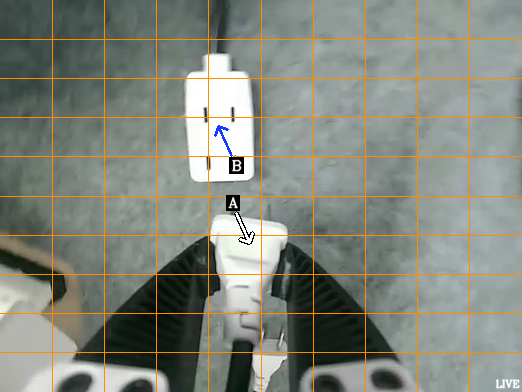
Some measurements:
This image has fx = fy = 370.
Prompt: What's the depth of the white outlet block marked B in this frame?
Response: Around 174 mm.

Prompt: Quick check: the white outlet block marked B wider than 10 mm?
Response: Yes.

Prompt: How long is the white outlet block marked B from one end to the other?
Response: Around 59 mm.

